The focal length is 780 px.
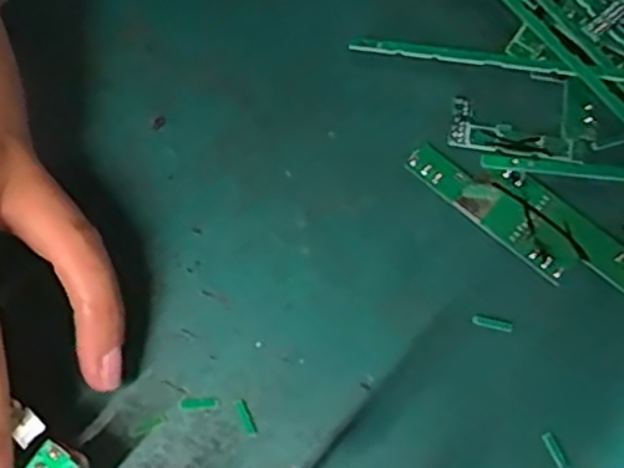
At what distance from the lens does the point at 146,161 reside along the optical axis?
262mm

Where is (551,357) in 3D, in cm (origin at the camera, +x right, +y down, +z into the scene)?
(7.5, 3.9, 24.7)

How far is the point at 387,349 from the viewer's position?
24.7 cm

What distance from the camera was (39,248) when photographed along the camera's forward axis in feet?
0.72

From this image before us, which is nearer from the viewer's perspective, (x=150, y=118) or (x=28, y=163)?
(x=28, y=163)

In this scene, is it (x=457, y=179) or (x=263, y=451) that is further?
(x=457, y=179)

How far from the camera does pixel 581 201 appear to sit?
0.26 m

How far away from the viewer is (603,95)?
26.5cm

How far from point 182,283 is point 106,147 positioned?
55 mm

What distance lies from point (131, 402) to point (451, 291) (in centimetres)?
10.7

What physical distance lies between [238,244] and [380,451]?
0.08m

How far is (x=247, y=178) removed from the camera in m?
0.26

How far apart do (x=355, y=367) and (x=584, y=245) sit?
8.4 cm

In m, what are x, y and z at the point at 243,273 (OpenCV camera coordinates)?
(-0.022, 0.013, 0.253)

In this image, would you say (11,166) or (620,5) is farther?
(620,5)

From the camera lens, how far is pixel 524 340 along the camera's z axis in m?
0.25

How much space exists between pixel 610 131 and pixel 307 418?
0.14 meters

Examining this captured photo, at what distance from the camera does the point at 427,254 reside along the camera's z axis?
25.7 cm

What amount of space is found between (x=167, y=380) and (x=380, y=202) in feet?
0.30

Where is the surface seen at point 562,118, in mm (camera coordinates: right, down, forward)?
(85, -39, 269)

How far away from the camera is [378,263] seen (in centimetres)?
25.6
